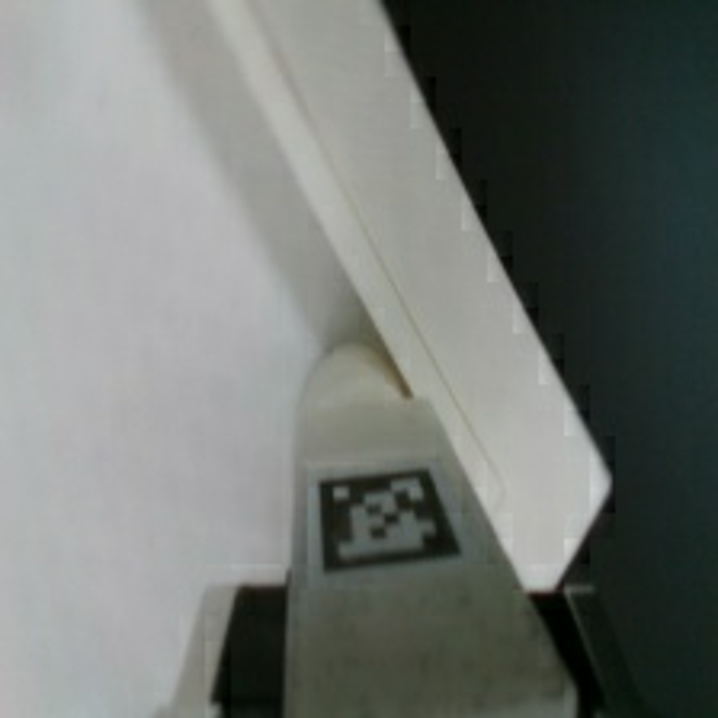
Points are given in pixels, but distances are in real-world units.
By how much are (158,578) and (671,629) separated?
16.3 centimetres

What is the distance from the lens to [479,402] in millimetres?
122

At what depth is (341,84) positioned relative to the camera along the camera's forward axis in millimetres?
112

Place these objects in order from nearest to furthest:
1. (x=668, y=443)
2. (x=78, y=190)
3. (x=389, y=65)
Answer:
(x=389, y=65) → (x=78, y=190) → (x=668, y=443)

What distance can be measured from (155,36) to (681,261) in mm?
156

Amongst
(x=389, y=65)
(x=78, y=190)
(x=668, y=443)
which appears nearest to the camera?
(x=389, y=65)

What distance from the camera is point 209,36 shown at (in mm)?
134

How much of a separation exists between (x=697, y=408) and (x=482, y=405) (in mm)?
86

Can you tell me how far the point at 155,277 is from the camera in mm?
139

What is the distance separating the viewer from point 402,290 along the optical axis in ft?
0.387

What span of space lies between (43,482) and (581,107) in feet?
0.538

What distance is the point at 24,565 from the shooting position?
14.3 centimetres

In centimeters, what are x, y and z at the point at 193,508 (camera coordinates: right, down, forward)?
(-4.9, 2.5, 14.6)

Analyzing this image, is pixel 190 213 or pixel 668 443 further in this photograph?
pixel 668 443

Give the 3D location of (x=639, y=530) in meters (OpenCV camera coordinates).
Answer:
(0.088, 0.032, 0.163)

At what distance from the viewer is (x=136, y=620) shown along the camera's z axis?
5.82 inches

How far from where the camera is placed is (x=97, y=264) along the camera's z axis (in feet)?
0.449

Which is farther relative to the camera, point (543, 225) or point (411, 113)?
point (543, 225)

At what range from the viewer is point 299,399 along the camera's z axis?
145mm

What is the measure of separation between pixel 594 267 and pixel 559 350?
17 millimetres

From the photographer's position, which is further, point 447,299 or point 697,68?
point 697,68

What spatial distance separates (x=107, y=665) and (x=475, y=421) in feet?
0.372

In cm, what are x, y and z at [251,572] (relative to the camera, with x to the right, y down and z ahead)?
(-3.3, 3.6, 15.0)
